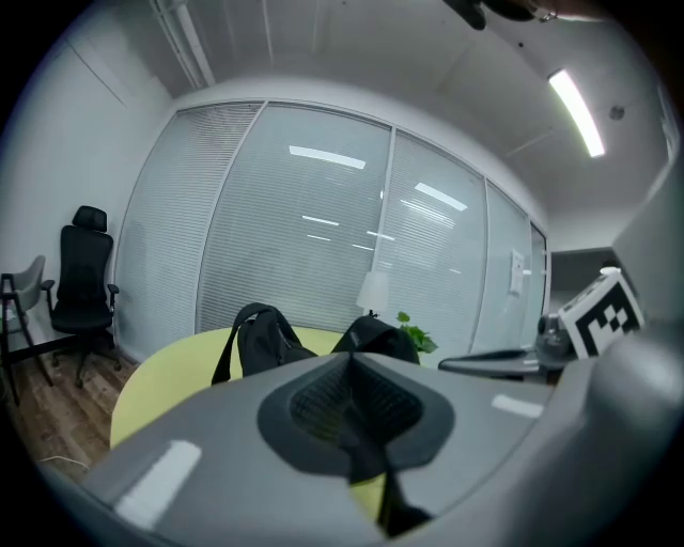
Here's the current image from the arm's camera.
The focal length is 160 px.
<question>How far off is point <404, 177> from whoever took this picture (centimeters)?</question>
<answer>110.8 cm from the camera.</answer>
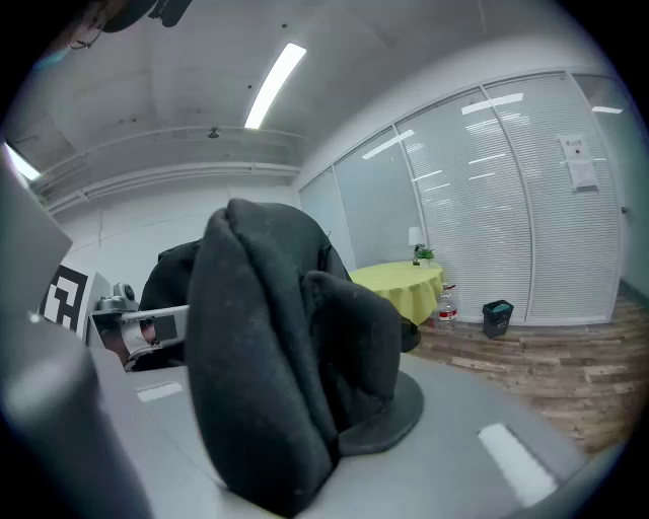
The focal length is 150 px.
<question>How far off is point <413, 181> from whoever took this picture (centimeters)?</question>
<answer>151.5 cm from the camera.</answer>
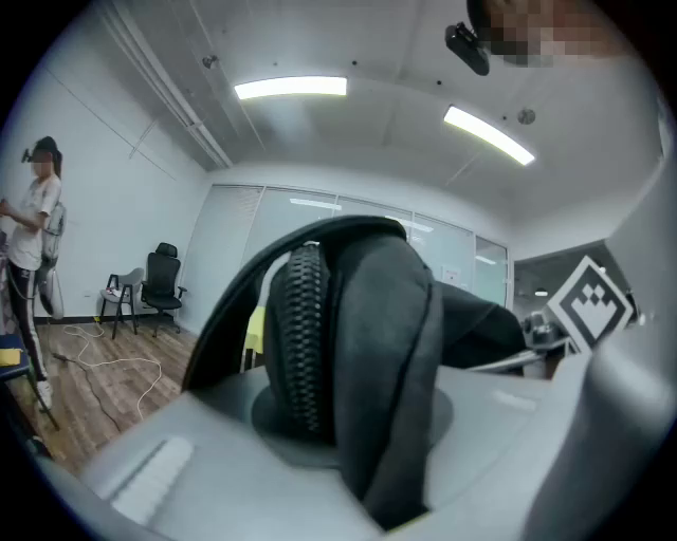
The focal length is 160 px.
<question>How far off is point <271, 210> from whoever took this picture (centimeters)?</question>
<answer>214.0 cm from the camera.</answer>
